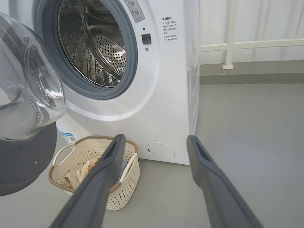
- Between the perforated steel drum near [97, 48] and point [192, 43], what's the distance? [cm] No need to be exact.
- 44 cm
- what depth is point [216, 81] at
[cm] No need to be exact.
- 110 cm
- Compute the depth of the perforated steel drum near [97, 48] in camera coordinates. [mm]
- 681 mm
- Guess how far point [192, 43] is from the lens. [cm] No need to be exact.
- 43 cm
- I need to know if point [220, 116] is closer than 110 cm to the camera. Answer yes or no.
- Yes
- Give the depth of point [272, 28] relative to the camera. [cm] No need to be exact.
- 96 cm
